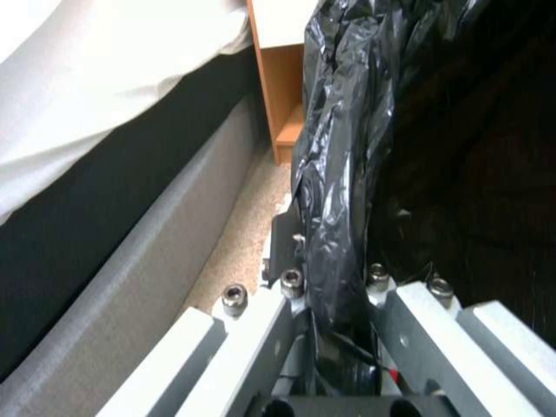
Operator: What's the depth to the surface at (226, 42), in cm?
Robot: 60.8 cm
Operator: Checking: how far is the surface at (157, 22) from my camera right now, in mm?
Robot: 470 mm
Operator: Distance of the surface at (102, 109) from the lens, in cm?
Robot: 39.8 cm
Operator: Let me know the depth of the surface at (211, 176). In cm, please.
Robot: 65.1 cm
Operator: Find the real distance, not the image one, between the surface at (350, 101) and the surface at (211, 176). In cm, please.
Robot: 58.5 cm
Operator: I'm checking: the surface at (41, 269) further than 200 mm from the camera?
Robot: yes
